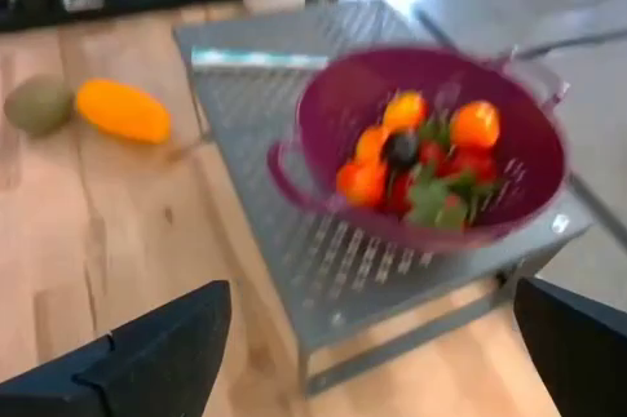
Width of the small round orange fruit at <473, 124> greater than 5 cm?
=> no
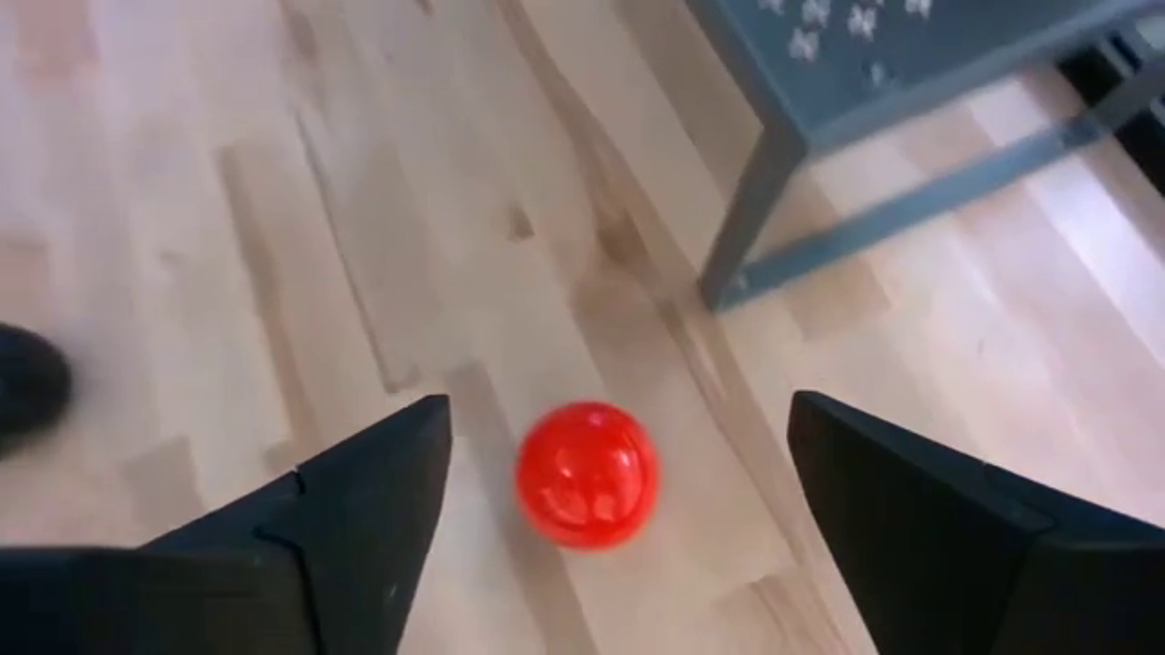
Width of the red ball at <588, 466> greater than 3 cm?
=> yes
